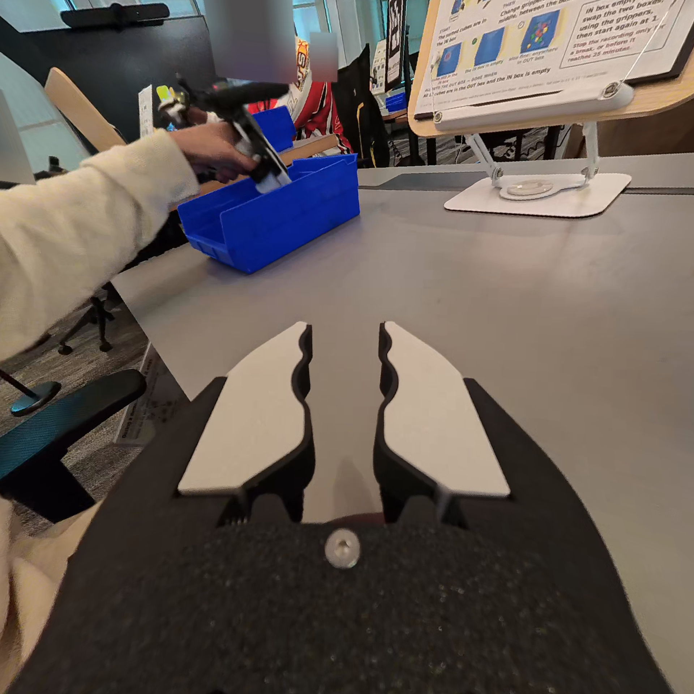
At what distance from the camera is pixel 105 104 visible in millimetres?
2750

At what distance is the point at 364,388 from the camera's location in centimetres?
24.5

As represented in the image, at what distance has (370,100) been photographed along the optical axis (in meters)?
1.401

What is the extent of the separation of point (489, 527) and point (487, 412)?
0.106 ft

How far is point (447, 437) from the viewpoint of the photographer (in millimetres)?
74

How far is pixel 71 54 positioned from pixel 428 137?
12.947 feet

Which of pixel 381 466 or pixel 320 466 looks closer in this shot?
pixel 381 466

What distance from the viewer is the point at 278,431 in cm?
7.5

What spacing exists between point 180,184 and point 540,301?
49.4cm

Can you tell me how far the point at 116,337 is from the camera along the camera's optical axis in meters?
2.076

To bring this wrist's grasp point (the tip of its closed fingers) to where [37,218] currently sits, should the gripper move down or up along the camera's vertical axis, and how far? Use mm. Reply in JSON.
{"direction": "up", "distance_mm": 139}

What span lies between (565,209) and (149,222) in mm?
581

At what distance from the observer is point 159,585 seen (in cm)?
4.5

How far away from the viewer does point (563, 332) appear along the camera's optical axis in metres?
0.242

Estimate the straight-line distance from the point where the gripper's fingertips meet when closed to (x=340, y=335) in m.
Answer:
0.164

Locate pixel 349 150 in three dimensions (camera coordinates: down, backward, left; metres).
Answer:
(-1.010, -1.497, -0.014)

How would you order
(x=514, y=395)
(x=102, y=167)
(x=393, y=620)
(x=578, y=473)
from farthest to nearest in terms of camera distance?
(x=102, y=167) → (x=514, y=395) → (x=578, y=473) → (x=393, y=620)

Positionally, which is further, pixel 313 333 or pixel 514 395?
pixel 313 333

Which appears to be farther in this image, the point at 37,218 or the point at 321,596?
the point at 37,218

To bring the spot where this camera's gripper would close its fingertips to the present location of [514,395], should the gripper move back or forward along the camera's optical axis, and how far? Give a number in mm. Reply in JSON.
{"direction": "forward", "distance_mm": 66}

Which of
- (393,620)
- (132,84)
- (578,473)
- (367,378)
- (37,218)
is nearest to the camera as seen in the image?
(393,620)

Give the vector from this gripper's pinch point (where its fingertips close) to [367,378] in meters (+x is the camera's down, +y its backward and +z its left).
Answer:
(0.037, -0.110, -0.018)

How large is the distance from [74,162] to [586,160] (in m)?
4.904

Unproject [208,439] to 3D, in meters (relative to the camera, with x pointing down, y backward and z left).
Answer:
(0.023, -0.072, 0.034)

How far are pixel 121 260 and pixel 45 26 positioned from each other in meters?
5.131

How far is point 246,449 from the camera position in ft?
0.230

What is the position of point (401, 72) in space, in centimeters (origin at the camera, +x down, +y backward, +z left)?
(-98.7, -104.7, -19.7)
